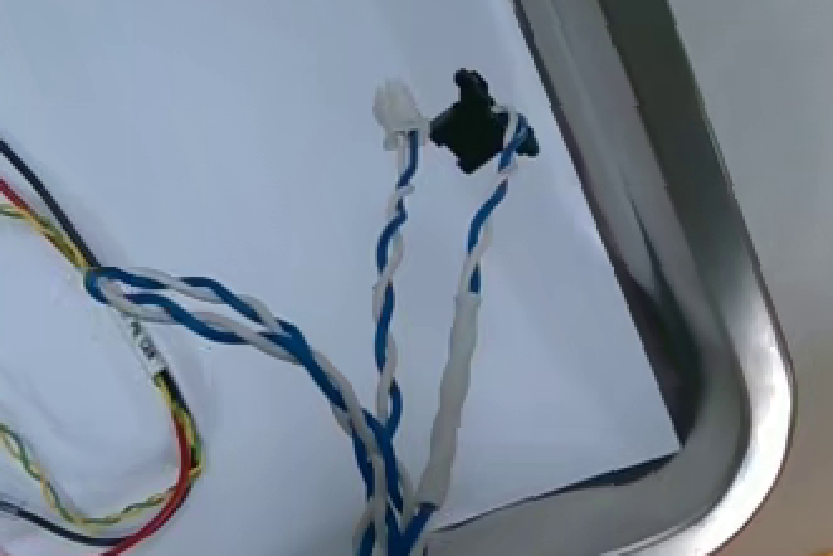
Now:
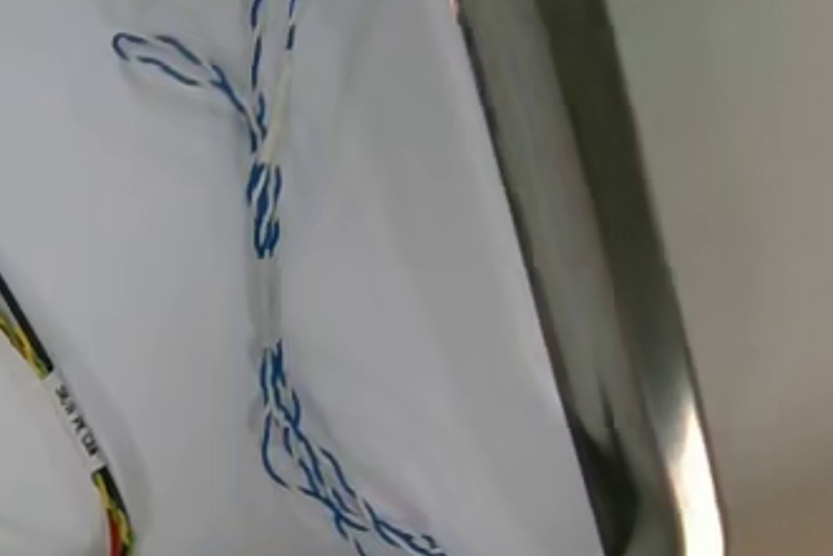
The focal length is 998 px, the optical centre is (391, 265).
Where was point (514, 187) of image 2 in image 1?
[541, 48]
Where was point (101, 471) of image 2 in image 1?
[162, 374]
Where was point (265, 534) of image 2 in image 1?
[327, 428]
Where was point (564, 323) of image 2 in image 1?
[607, 183]
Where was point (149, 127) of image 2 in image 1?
[172, 25]
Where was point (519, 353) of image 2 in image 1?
[565, 222]
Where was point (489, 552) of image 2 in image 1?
[554, 430]
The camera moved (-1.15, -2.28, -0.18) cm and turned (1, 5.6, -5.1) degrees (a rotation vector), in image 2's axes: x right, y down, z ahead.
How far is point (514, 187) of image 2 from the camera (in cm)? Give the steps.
Match in image 1: (541, 48)
Lens distortion: small
Corrected for the turn = (541, 48) rotated by (-1, -5.6, 5.1) degrees = (460, 78)
Parallax in y = 78 − 187 = -109 px
Pixels from centre = 78 − 265 = -187 px
Depth = (focal length × move down − pixels from centre × move ahead) ÷ parallax = (998 × (-2.28) − (-187) × (-0.18)) ÷ (-109) = (-2275.44 − 33.66) ÷ (-109) = -2309.1 ÷ (-109) = 21.2 cm
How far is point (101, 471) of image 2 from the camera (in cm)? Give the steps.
Match in image 1: (162, 374)
Lens distortion: small
Corrected for the turn = (162, 374) rotated by (-1, -5.6, 5.1) degrees = (46, 369)
Parallax in y = 369 − 471 = -102 px
Pixels from centre = 369 − 265 = 104 px
Depth = (focal length × move down − pixels from centre × move ahead) ÷ parallax = (998 × (-2.28) − 104 × (-0.18)) ÷ (-102) = (-2275.44 − (-18.72)) ÷ (-102) = -2256.72 ÷ (-102) = 22.1 cm
